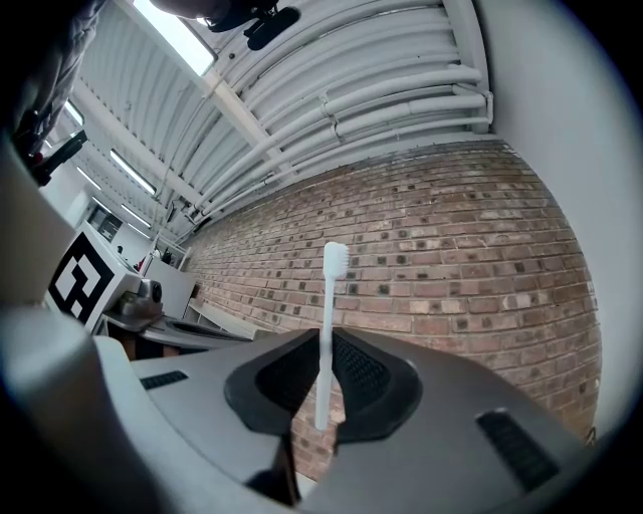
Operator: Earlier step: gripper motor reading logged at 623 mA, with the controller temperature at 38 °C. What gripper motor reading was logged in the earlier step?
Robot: 623 mA
Operator: How far is it from the white toothbrush at pixel [328, 332] over to the surface at [195, 206] (millimeters)?
Robot: 2637 millimeters
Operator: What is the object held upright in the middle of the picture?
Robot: A white toothbrush
Operator: Compare the depth of the white toothbrush at pixel [328, 332] and the surface at [195, 206]; which is closer to the camera?
Robot: The white toothbrush at pixel [328, 332]
Operator: Quick one: depth of the surface at [342, 298] (millimeters)?
Robot: 578 millimeters
Operator: Need to know how much deeper the surface at [197, 219] is than the surface at [205, 339]. Use millimeters.
Robot: 1965 millimeters
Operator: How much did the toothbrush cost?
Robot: I can't tell the toothbrush's price from a photo.
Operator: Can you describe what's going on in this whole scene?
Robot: A gripper with black pads holds a white toothbrush upright in an indoor space. Behind it is a brick wall, with a white ceiling of exposed pipes and bright strip lights above. Off to the left are a black-and-white square marker and some work surfaces.
